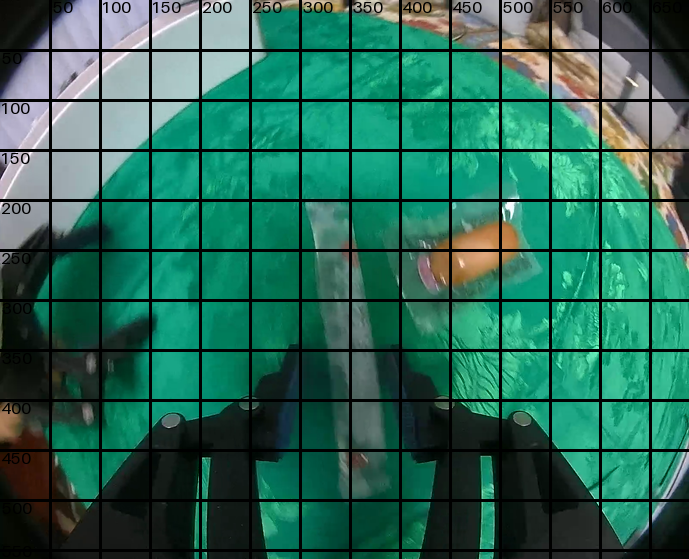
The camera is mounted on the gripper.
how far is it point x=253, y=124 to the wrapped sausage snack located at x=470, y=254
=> Around 17cm, point to point.
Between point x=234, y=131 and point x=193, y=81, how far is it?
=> Estimated: 12cm.
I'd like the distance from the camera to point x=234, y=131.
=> Depth: 16cm.
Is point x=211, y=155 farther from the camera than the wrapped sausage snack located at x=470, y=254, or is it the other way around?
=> point x=211, y=155
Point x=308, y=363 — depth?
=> It's about 11cm away.
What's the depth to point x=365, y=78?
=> I'd estimate 17cm.
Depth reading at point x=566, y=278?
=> That's 12cm.
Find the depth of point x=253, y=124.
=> 16cm.
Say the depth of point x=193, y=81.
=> About 18cm.
